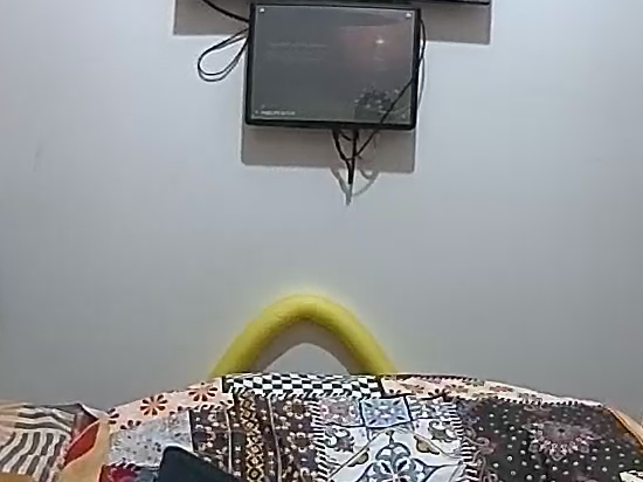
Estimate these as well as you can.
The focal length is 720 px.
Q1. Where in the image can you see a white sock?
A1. no white sock in view

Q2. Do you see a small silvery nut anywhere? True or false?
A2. false

Q3. Is there a bright patchwork quilt in this image? True or false?
A3. true

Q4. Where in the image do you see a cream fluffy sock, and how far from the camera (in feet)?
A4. not in view

